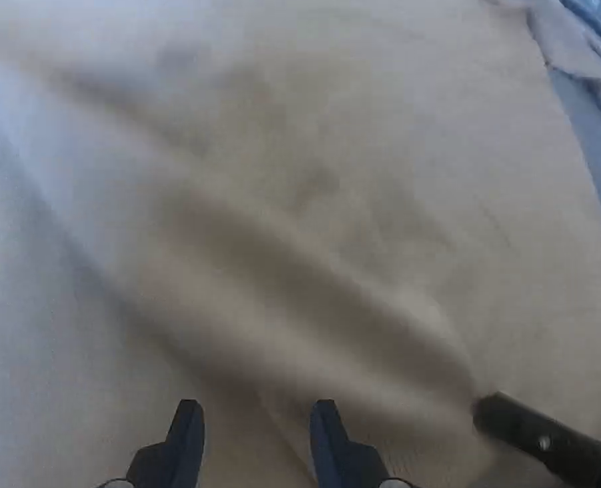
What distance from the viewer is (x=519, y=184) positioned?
201 millimetres

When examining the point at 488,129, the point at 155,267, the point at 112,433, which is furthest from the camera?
the point at 488,129

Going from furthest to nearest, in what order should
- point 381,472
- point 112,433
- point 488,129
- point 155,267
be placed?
point 488,129
point 155,267
point 112,433
point 381,472

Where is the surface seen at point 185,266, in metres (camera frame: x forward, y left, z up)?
(0.131, 0.038, -0.007)

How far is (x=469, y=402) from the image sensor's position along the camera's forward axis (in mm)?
144

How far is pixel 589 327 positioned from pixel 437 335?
0.393 feet

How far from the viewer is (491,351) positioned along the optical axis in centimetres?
15.5

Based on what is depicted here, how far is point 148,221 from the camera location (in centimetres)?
13.1

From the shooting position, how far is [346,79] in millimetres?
185

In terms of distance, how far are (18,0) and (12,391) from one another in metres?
0.193

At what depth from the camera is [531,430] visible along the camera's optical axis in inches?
5.12

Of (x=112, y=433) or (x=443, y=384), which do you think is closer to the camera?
(x=112, y=433)

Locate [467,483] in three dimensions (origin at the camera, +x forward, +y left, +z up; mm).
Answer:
(136, -71, -93)

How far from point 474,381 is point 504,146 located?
0.134m

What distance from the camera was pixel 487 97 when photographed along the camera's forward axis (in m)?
0.223

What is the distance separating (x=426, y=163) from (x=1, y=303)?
17.9 centimetres

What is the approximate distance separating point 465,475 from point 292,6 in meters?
0.239

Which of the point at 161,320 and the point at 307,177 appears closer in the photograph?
the point at 161,320

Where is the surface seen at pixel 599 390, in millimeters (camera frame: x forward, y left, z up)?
(177, -173, -73)

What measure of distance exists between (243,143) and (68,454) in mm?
126

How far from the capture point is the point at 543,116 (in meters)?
0.246

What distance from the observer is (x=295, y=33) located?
0.189 m

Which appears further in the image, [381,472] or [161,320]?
[161,320]
